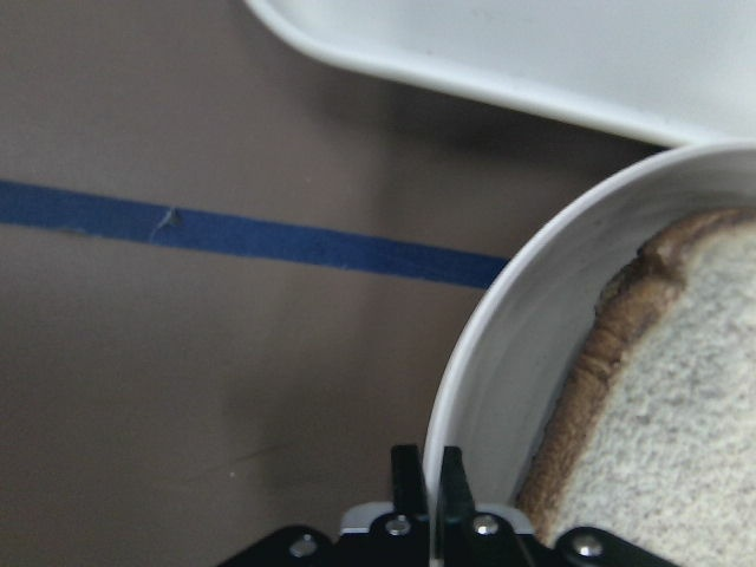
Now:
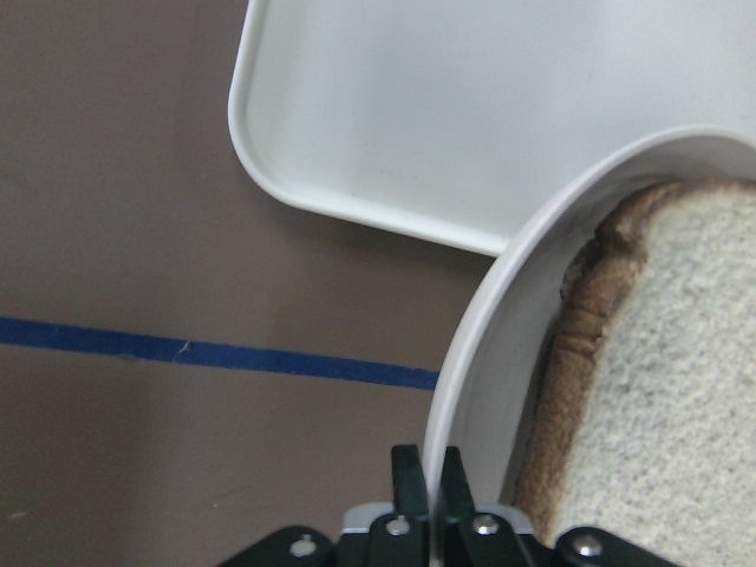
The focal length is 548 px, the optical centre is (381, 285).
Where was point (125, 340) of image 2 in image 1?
[69, 204]
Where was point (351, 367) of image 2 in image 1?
[434, 259]
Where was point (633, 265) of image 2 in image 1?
moved
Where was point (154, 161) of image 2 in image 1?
out of view
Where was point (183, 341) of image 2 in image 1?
[164, 209]
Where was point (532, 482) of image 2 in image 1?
moved
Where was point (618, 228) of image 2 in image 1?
moved
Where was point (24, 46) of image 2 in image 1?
out of view
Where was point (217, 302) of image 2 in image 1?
[216, 143]
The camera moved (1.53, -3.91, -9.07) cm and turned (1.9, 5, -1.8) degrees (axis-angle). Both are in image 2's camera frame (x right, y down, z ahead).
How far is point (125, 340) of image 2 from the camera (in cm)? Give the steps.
Same point in image 1: (69, 204)
Lens distortion: small
Corrected for the turn = (69, 204) rotated by (-1.9, -5, 1.8) degrees = (7, 207)
Parallax in y = 207 − 340 = -133 px
Pixels from centre = 207 − 285 = -78 px
Depth = (focal length × move down − pixels from centre × move ahead) / parallax = (548 × (-3.91) − (-78) × (-9.07)) / (-133) = (-2142.68 − 707.46) / (-133) = -2850.14 / (-133) = 21.4 cm
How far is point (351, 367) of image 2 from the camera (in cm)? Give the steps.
Same point in image 1: (434, 259)
Lens distortion: small
Corrected for the turn = (434, 259) rotated by (-1.9, -5, 1.8) degrees = (386, 278)
Parallax in y = 278 − 367 = -89 px
Pixels from centre = 278 − 285 = -7 px
Depth = (focal length × move down − pixels from centre × move ahead) / parallax = (548 × (-3.91) − (-7) × (-9.07)) / (-89) = (-2142.68 − 63.49) / (-89) = -2206.17 / (-89) = 24.8 cm
